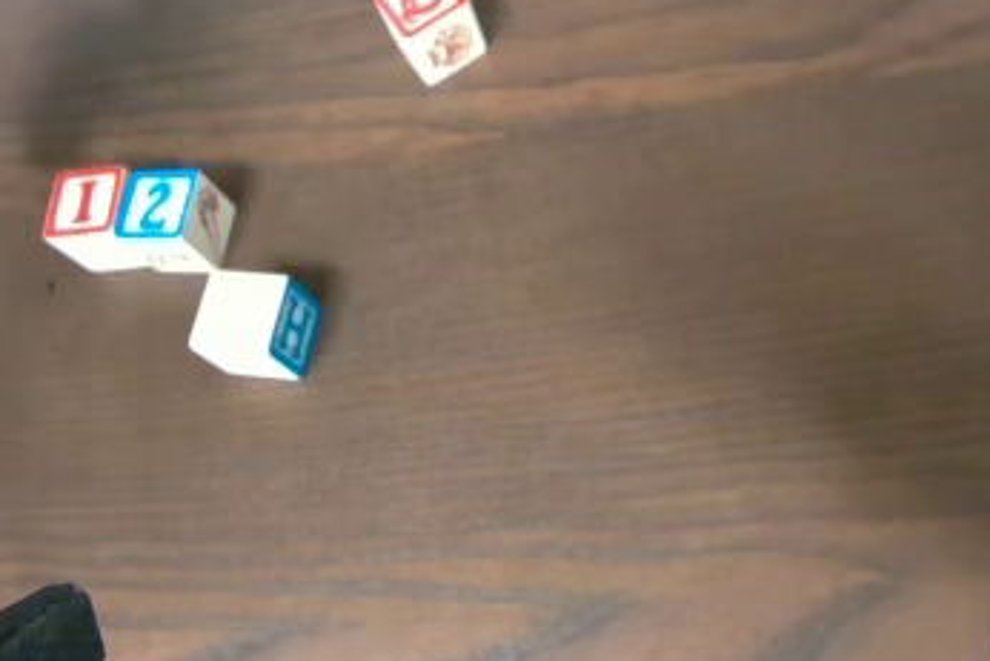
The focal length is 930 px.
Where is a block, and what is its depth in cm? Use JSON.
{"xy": [253, 336], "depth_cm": 31.6}
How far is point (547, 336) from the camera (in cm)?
32.9
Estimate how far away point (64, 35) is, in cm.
43.5
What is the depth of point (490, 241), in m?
0.347
